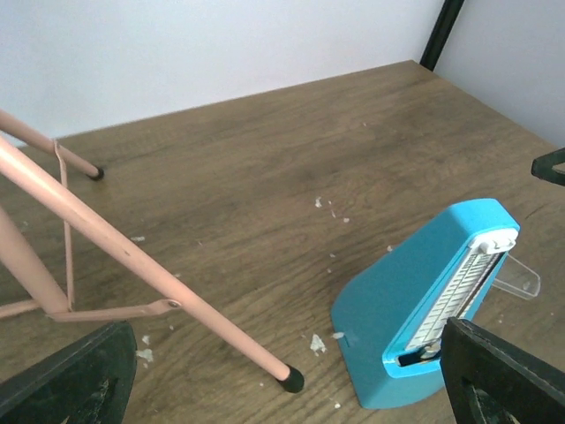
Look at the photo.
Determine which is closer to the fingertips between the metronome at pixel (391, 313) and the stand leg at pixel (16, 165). stand leg
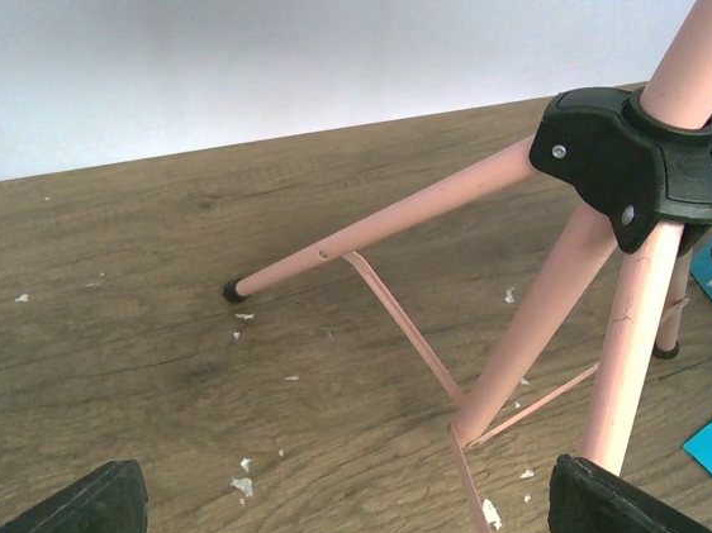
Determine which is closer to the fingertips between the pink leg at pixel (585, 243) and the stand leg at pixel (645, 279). stand leg
